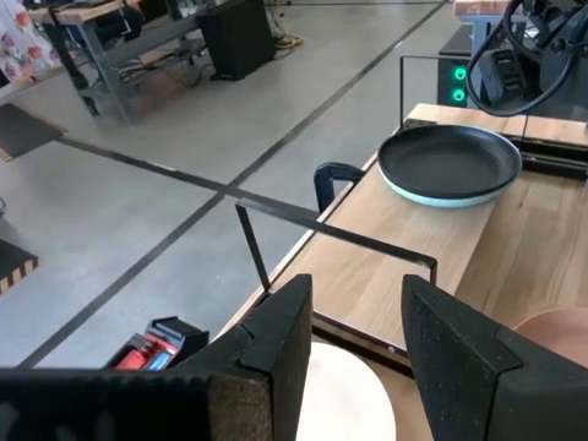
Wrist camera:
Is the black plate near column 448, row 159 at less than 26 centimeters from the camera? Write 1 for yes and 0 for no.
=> 0
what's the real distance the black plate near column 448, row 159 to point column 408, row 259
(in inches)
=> Approx. 13.0 inches.
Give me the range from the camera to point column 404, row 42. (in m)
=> Approx. 3.878 meters.
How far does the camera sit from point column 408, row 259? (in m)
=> Approx. 0.299 meters.
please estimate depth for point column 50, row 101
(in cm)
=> Approx. 441.7 centimeters.
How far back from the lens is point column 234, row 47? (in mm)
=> Approx. 3710 millimeters.
